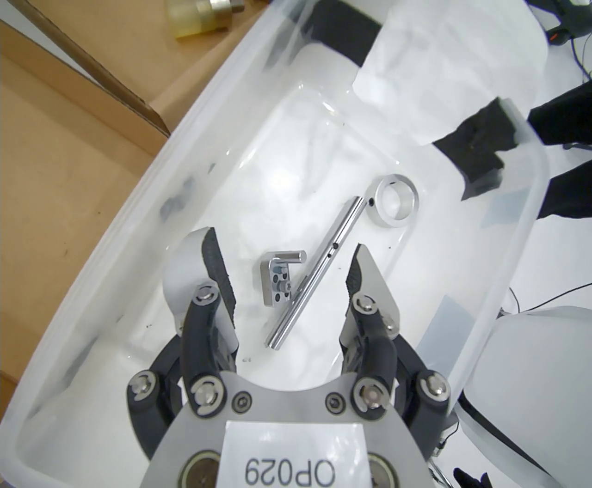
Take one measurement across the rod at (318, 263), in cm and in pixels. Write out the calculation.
Physical span ≈ 15.7 cm
Opposite edges: (269, 346), (360, 196)
Span in pixels = √((360 − 269)² + (346 − 196)²) = 175 px
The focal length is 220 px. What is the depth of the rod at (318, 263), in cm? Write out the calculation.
Depth = focal length × physical span ÷ span in pixels = 220 × 15.7 ÷ 175 = 19.7 cm
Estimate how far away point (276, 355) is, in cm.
19.2
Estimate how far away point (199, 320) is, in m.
0.079
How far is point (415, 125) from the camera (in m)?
0.221
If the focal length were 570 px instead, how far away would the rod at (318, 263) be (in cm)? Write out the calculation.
Depth = focal length × physical span ÷ span in pixels = 570 × 15.7 ÷ 175 = 51.1 cm
